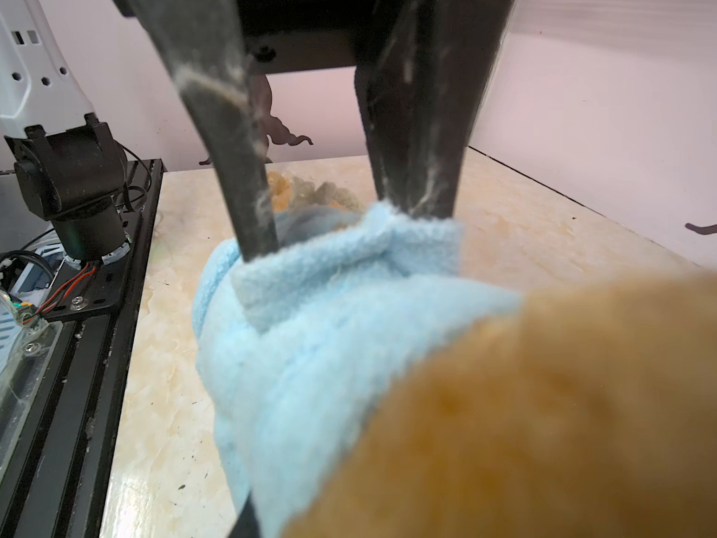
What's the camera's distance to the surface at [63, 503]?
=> 7 in
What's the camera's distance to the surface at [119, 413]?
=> 9 in
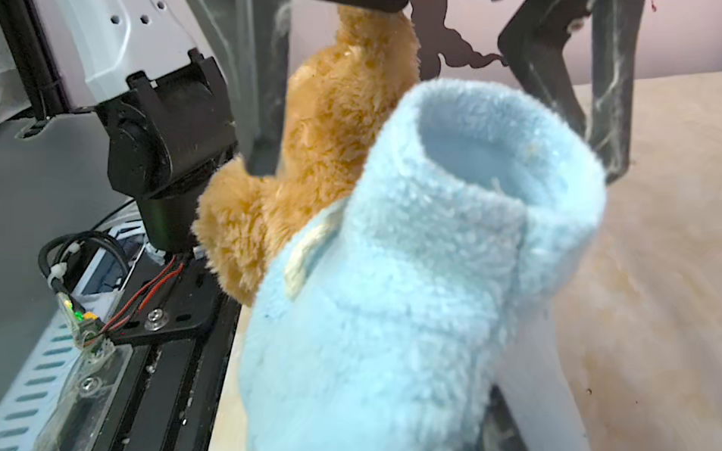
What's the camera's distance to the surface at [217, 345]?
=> 16 in
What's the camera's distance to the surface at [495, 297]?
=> 3 in
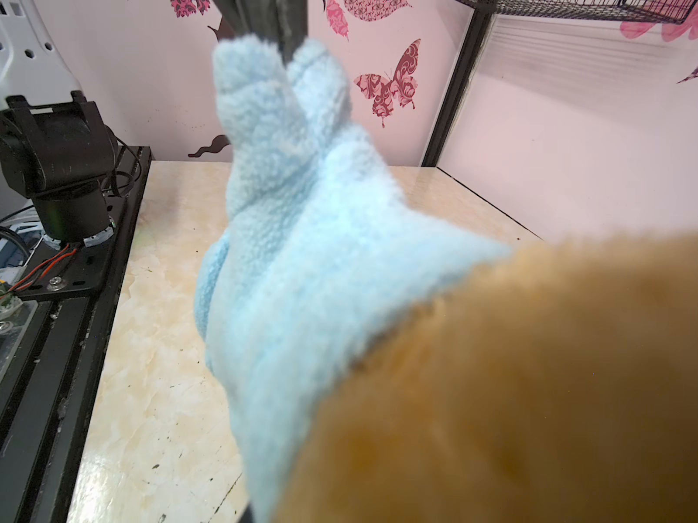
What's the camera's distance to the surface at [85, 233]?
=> 12 in
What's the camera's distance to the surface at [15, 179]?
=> 10 in
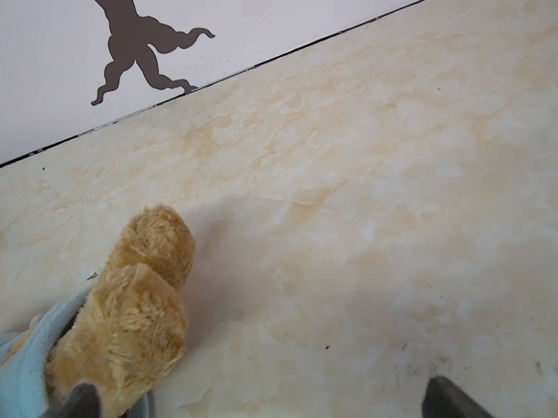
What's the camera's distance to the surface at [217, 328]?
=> 11 in
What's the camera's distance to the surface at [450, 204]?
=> 11 in
